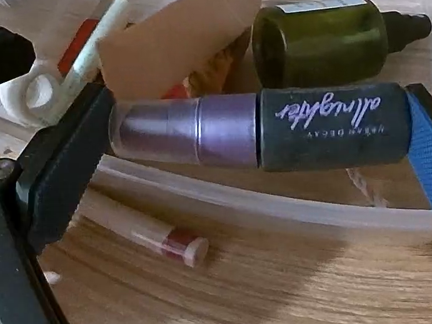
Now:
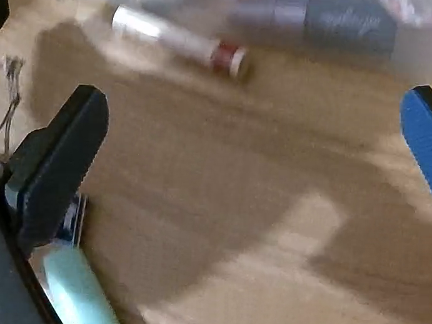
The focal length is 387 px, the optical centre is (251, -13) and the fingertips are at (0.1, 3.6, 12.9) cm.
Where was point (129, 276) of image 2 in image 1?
out of view
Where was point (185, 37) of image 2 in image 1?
[134, 222]
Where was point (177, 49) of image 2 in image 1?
[126, 237]
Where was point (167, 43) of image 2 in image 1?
[115, 230]
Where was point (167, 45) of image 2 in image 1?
[115, 233]
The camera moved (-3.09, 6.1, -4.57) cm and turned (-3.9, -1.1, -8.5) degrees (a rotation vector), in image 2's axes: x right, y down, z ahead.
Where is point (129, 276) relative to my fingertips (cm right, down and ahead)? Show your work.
In image 1: out of view, so can't triangulate
Depth ≈ 12.5 cm
Right of the camera ≈ -5.2 cm
Down from the camera ≈ 12.4 cm
From the fingertips = (right, down, depth) - fingertips = (-5.2, 12.4, 12.5) - (0.1, 3.6, 12.9) = (-5.3, 8.8, -0.4) cm
Between the fingers? no
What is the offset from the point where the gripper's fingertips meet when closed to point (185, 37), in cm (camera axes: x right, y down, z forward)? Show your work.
In image 1: (134, 222)
Lens distortion: too large to triangulate
Depth ≈ 19.8 cm
Right of the camera = (x - centre x) · depth / focal length = (185 - 251) · 19.8 / 387 = -3.4 cm
Down from the camera = (y - centre y) · depth / focal length = (37 - (-13)) · 19.8 / 387 = 2.6 cm
From the fingertips = (right, down, depth) - fingertips = (-3.4, 2.6, 19.8) - (0.1, 3.6, 12.9) = (-3.5, -1.0, 6.9) cm
Between the fingers? no
